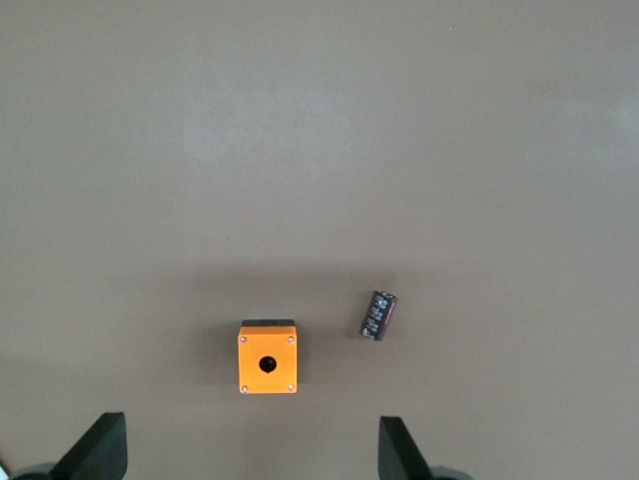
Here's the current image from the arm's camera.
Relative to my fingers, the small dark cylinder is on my right.
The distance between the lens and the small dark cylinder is 56.6 cm.
